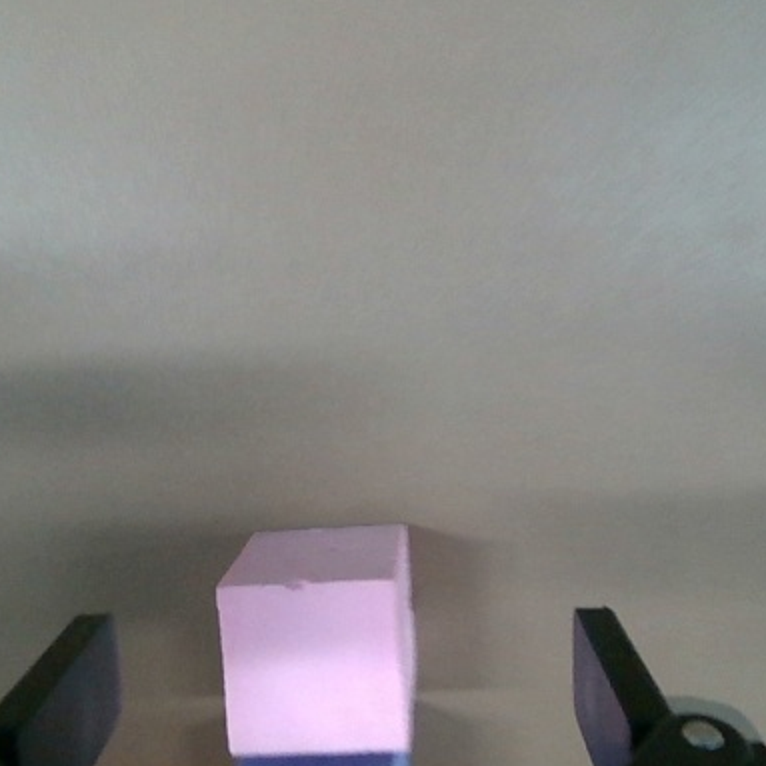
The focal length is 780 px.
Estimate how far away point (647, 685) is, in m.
0.119
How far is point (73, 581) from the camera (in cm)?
32.5
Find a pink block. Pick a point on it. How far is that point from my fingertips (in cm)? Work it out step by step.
Where the fingertips would meet: pixel (347, 620), depth ≈ 16.4 cm
Pink block: pixel (311, 601), depth ≈ 25.1 cm
Ahead = object depth - fingertip depth = 25.1 - 16.4 = 8.7 cm
Right of the fingertips ≈ -1.8 cm
Down from the fingertips ≈ 2.5 cm
Straight-line distance = √(ahead² + right² + down²) = √(8.7² + (-1.8)² + 2.5²) = 9.2 cm
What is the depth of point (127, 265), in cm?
31.3
